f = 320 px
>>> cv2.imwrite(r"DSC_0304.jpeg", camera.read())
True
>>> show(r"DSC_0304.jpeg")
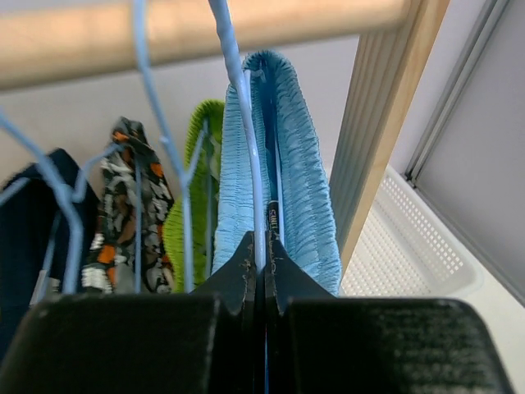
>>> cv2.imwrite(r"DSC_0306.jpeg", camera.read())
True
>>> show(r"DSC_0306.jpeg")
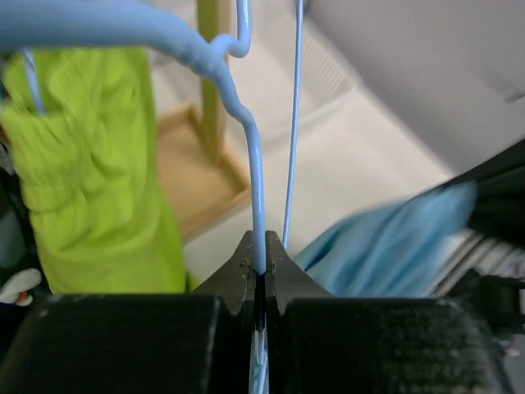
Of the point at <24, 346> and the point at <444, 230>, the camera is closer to the point at <24, 346>.
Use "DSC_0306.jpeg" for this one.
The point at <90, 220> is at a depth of 19.8 cm.
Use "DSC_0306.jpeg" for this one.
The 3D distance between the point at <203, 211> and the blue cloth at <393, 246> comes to 42.8 cm.
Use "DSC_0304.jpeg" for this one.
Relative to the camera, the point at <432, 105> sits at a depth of 73.1 cm.
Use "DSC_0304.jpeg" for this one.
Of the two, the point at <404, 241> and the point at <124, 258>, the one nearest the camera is the point at <124, 258>.
